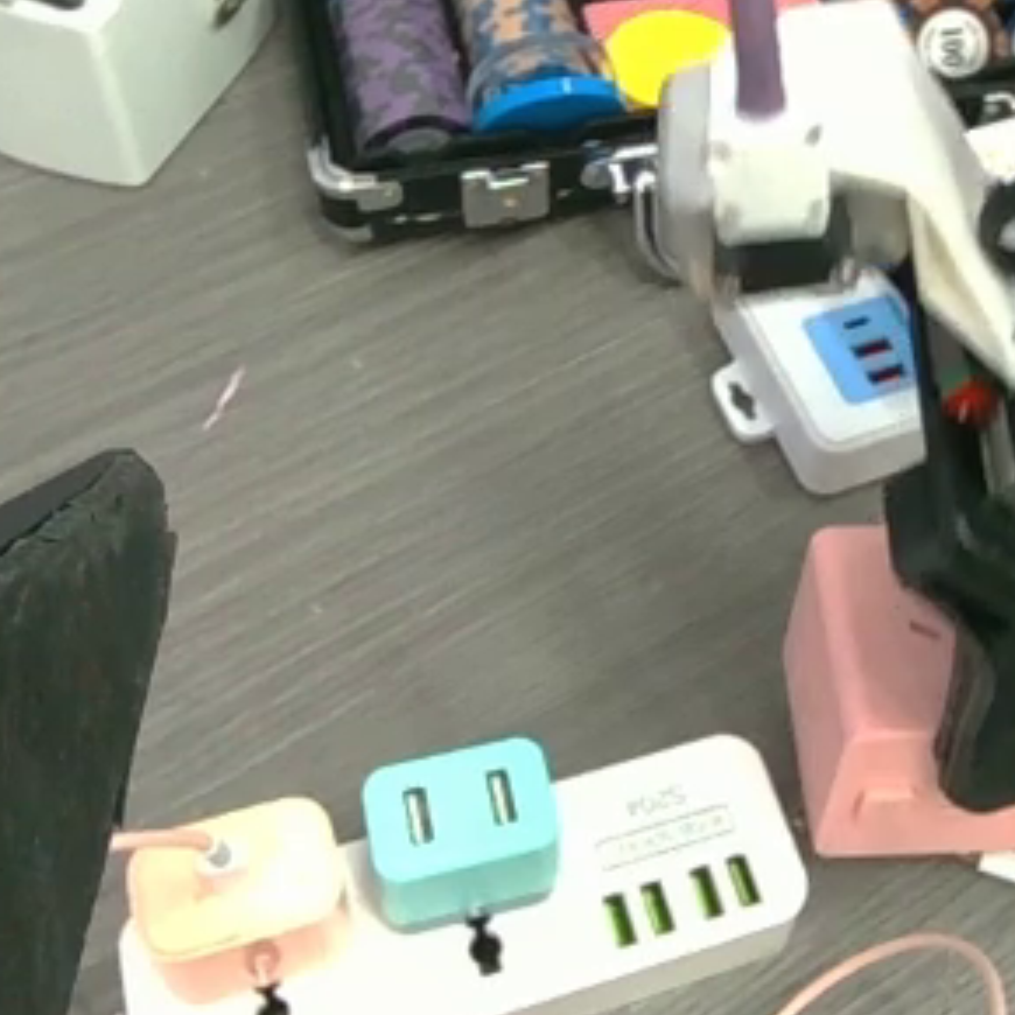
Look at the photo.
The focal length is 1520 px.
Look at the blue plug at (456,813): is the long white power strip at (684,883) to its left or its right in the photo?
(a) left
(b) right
(b) right

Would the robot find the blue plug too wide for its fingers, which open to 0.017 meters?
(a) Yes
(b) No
(a) Yes

